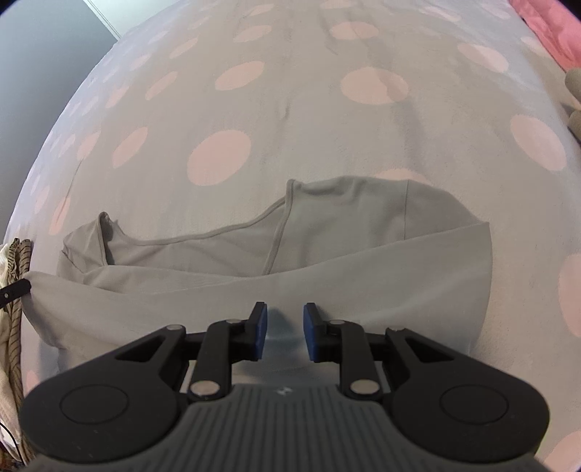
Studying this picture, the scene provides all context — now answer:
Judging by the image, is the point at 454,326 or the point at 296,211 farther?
the point at 296,211

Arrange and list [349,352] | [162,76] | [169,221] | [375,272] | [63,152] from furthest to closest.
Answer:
[63,152] > [162,76] > [169,221] > [375,272] > [349,352]

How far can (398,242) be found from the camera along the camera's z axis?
0.551ft

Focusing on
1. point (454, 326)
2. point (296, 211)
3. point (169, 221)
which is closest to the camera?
point (454, 326)

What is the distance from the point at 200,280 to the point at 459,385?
190mm

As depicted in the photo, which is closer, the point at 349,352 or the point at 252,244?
the point at 349,352

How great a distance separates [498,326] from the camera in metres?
0.14

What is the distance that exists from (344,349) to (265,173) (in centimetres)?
18.9

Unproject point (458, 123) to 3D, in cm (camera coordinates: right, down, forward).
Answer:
(16.0, -11.5, 19.7)

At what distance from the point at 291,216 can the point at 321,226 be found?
0.085 ft

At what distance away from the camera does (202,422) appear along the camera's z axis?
4.5 cm

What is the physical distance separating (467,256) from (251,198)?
175mm

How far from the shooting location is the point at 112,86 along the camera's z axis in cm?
52.1

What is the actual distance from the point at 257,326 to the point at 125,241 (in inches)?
9.03

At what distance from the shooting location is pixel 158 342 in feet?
0.26

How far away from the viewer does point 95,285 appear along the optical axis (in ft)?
0.77

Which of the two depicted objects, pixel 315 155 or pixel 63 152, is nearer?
pixel 315 155

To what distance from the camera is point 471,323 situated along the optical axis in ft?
0.43

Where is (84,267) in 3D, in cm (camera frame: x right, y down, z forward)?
(-23.9, 2.4, 26.0)

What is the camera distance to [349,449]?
3.9cm

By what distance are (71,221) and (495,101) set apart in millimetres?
579

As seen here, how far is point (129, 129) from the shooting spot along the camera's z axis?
36.1cm

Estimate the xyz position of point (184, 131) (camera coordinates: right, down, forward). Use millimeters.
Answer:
(-124, -143, 300)
